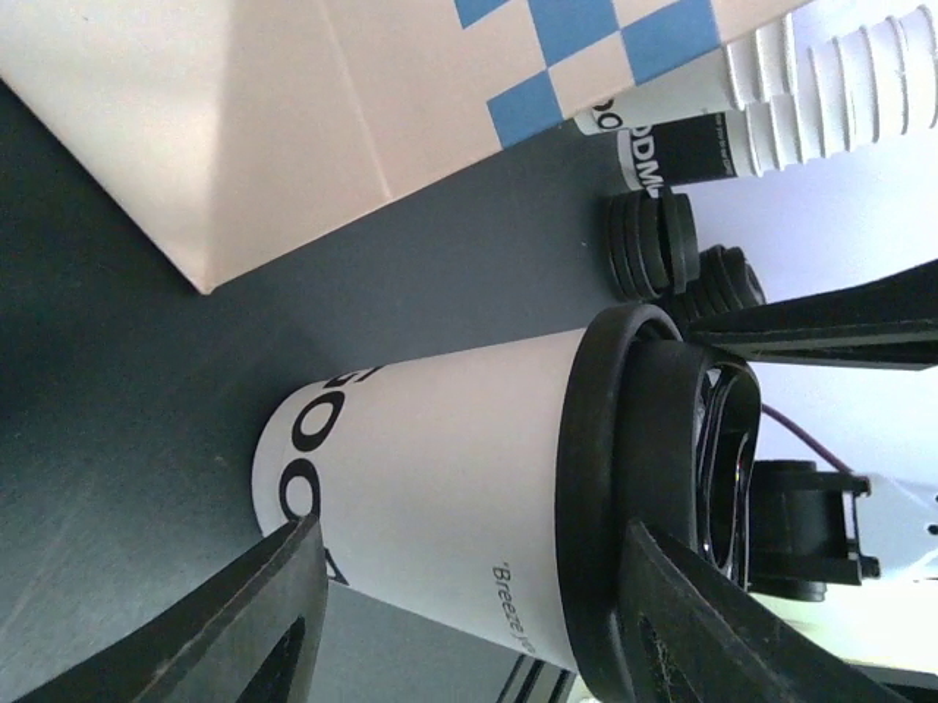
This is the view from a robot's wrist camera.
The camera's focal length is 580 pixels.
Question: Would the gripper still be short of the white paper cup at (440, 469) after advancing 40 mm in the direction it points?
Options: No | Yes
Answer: No

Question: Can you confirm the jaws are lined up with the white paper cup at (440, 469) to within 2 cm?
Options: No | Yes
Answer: Yes

